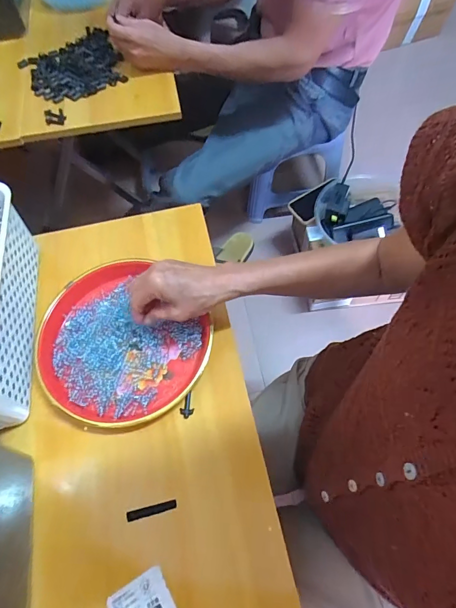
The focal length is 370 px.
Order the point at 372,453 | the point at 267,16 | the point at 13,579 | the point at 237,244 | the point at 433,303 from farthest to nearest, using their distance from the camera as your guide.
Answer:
the point at 237,244
the point at 267,16
the point at 13,579
the point at 372,453
the point at 433,303

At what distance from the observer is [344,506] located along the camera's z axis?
1.337ft

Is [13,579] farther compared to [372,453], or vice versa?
[13,579]

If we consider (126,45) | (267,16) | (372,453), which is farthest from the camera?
(267,16)

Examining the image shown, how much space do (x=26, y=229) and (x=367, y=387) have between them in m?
0.48

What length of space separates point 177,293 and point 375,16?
71.3cm

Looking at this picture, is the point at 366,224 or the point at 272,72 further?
the point at 366,224

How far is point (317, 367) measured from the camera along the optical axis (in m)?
0.52

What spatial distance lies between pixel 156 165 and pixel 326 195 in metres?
0.75

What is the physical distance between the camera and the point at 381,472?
0.32m

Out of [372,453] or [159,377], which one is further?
[159,377]

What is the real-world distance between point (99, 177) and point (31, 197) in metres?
0.22

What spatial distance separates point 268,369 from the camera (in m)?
0.98

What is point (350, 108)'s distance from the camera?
0.89 metres

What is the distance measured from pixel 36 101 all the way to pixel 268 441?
0.76 metres

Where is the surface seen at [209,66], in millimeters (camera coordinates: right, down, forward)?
(-37, -476, 734)

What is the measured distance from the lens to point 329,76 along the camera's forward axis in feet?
2.62

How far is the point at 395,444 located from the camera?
289mm

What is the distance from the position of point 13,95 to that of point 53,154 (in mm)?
225

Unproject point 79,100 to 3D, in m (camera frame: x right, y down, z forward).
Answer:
(-0.290, -0.398, 0.715)

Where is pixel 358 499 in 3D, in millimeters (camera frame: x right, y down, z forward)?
(133, 200, 375)

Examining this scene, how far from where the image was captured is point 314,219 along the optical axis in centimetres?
95.2

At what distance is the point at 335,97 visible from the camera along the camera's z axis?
84.7cm
